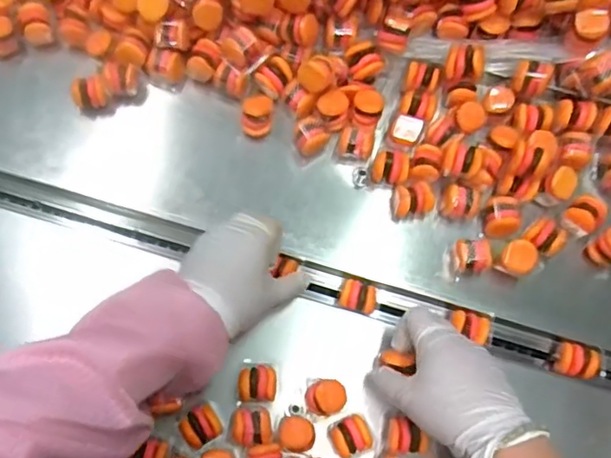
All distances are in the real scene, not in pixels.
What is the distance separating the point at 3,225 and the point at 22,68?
0.169 meters

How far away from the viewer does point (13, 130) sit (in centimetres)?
54.0

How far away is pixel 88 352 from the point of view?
35.7 centimetres

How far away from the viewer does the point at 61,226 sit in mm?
543

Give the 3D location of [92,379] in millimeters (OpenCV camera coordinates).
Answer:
(-137, 97, 343)

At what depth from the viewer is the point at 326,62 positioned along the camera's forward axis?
0.550 m

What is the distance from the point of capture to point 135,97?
0.567 m

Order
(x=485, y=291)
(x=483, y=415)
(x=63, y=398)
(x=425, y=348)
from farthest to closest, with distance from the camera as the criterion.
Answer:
(x=485, y=291)
(x=425, y=348)
(x=483, y=415)
(x=63, y=398)

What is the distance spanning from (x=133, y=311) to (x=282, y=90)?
0.278 m

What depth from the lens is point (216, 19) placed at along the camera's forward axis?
554 millimetres

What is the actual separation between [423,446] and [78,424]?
27.8 cm

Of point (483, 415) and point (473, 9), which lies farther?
point (473, 9)

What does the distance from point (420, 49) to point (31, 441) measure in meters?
0.485

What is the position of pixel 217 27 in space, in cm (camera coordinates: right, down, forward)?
(-8.7, -19.0, 56.0)

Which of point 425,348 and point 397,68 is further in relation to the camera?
point 397,68

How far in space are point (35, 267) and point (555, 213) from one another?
50.1cm

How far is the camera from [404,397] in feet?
1.391

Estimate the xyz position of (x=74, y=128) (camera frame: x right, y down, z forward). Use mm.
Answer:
(-228, -97, 549)

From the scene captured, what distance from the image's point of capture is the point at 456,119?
560 millimetres

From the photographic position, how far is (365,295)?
0.519 meters

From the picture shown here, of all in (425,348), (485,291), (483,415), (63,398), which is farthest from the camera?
(485,291)

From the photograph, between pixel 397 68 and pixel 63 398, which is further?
pixel 397 68

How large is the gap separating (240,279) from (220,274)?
1.6cm
